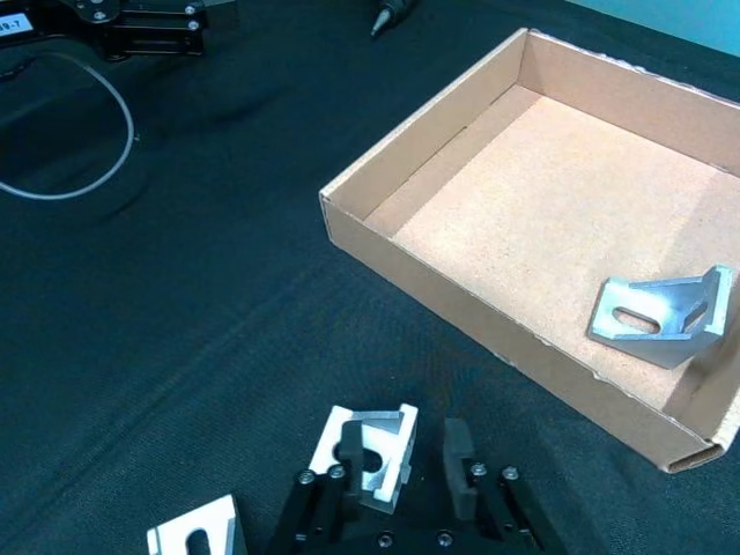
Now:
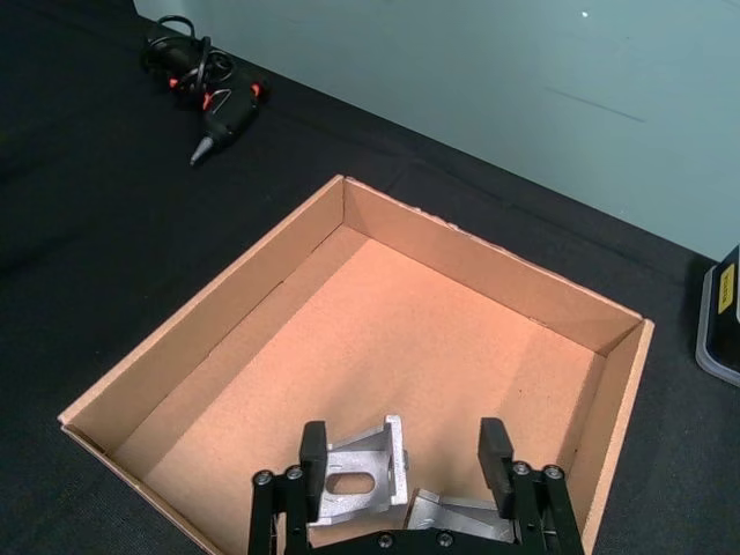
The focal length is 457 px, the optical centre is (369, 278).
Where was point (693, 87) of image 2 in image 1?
out of view
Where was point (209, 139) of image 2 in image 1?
[387, 11]
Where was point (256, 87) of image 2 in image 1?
out of view
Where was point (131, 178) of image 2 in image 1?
[319, 48]
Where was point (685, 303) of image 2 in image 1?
out of view
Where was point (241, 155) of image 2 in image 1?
[413, 29]
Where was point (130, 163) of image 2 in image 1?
[316, 36]
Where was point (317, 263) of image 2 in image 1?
[496, 114]
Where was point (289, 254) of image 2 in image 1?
[476, 100]
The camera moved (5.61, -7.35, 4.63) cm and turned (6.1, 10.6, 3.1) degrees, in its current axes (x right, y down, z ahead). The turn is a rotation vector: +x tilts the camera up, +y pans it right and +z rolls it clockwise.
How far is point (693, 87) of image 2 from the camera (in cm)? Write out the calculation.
Same point in image 1: out of view, so can't triangulate
Depth by eye ≈ 48.7 cm
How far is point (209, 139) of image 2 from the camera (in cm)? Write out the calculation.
Same point in image 1: (387, 11)
Lens distortion: small
Without the rotation = (387, 11) rotated by (-6.1, -10.6, -3.1) degrees = (291, 72)
Parallax in x = 291 - 209 = 82 px
Pixels from centre = 291 - 369 = -78 px
Depth = (focal length · move right - pixels from centre · move ahead) / parallax = (457 · 5.61 - (-78) · 4.63) / 82 = (2563.77 - (-361.14)) / 82 = 2924.91 / 82 = 35.7 cm
